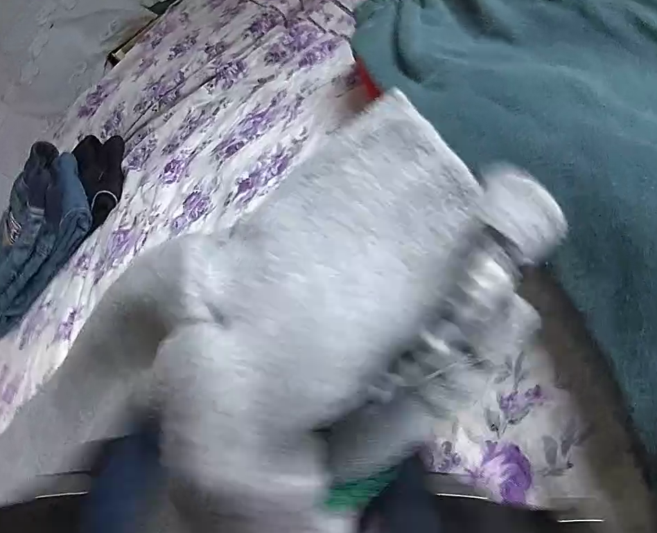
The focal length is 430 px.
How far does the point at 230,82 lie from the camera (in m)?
0.441

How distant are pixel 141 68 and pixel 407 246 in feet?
2.127

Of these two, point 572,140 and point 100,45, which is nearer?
point 572,140

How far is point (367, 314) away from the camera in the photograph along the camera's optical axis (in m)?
0.080

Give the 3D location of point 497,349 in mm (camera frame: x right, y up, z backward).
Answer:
(32, -15, -74)

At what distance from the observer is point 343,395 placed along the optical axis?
0.076 metres

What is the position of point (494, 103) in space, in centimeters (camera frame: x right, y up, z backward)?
(5.9, 5.6, -13.4)

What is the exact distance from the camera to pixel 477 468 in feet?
0.283

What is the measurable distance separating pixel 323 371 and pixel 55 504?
0.194 ft

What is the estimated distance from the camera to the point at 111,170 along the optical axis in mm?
496

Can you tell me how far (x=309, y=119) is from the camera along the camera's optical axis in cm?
26.7

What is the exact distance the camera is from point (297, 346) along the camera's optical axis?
0.259 ft

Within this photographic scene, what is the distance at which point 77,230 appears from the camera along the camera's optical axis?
0.429 m

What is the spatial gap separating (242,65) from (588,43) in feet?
1.314

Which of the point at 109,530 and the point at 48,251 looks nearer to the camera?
the point at 109,530

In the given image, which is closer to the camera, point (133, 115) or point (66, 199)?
point (66, 199)

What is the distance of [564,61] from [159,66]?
0.586 meters

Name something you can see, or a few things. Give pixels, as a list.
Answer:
- teal garment (638, 169)
